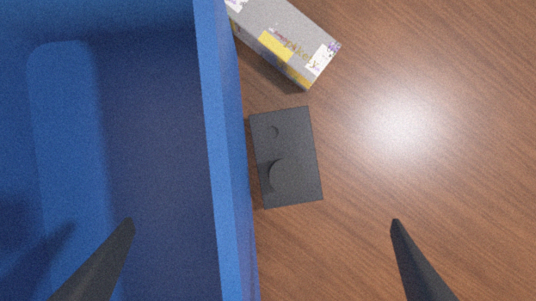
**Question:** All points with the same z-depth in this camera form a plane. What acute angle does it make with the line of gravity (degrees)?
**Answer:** ~88 deg

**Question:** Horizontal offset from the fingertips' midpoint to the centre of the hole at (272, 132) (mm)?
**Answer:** ~46 mm

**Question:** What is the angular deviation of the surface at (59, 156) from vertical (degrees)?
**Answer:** ~90 deg

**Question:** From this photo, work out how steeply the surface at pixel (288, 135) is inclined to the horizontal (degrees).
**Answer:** ~0 deg

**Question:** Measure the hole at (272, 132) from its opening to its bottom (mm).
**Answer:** ~4 mm

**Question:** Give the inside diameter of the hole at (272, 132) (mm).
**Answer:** ~10 mm

